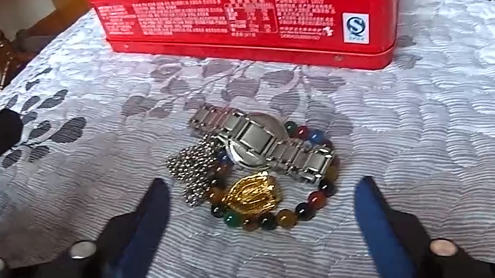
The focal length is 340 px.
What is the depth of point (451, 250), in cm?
6.7
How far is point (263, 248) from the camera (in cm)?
12.9
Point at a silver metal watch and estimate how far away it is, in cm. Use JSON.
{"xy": [254, 140], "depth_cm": 16.0}
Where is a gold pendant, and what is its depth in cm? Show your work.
Pixel: (254, 194)
Edges: (225, 204), (279, 186)
Size in the image = √((279 - 225)² + (204 - 186)²) = 57 px
True size ≈ 2.6 cm
Distance from the camera = focal length × true size / size in the image = 340 × 2.6 / 57 = 15.5 cm
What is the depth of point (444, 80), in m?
0.180
